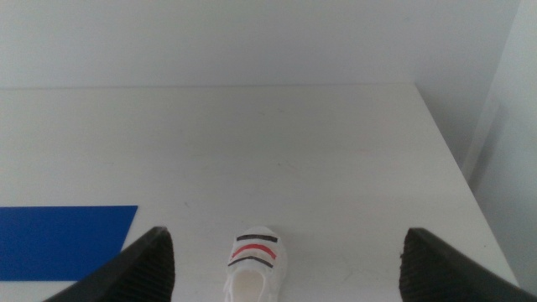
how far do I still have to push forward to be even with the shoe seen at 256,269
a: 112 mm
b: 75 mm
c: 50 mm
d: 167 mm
d
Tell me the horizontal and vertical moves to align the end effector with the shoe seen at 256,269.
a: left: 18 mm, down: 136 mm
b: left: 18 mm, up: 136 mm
a
